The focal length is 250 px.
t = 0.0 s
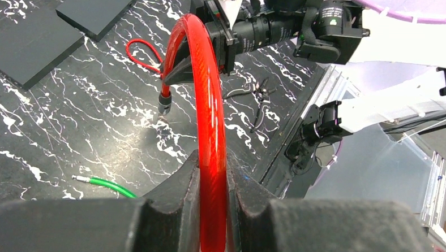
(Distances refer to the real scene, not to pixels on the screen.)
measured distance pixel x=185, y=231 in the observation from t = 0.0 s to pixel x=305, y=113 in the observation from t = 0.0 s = 28.0 inches
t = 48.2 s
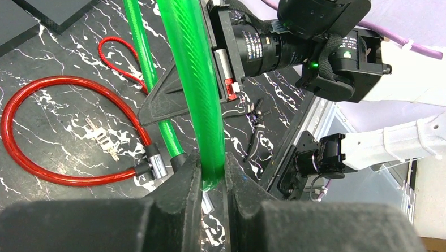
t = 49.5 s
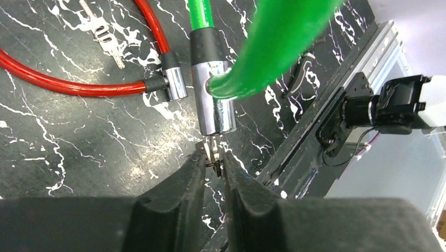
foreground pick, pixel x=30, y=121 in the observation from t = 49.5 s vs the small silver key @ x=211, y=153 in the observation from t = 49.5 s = The small silver key @ x=211, y=153 in the observation from t = 49.5 s
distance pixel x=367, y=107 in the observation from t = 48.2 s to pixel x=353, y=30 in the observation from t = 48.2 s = 22.5 inches
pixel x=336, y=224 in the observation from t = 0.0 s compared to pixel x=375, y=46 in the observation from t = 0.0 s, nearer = Pixel x=336, y=224 in the observation from t = 0.0 s
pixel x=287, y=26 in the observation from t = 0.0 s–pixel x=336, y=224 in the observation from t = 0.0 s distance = 13.6 inches
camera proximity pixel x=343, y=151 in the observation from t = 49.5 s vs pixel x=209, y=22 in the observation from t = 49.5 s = Pixel x=209, y=22 in the observation from t = 49.5 s
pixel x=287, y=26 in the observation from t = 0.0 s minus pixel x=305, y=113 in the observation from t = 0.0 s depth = -15.3 inches
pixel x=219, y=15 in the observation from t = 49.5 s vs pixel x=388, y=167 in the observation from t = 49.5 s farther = Pixel x=388, y=167 in the observation from t = 49.5 s
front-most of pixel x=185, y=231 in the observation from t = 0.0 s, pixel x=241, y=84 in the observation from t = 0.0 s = Pixel x=185, y=231 in the observation from t = 0.0 s
